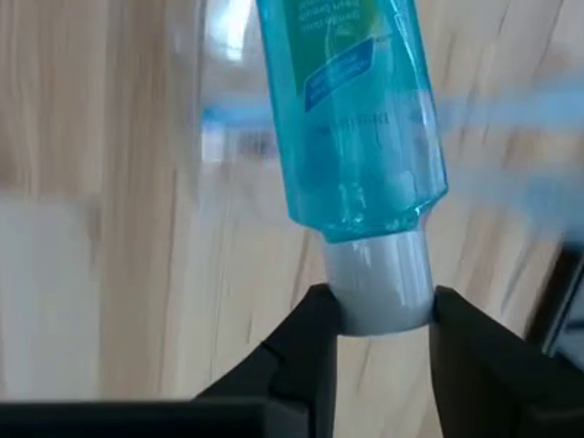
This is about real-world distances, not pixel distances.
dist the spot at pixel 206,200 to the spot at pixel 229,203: 0.5 in
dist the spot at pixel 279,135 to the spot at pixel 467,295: 12.6 in
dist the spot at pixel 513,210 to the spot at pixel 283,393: 13.3 in
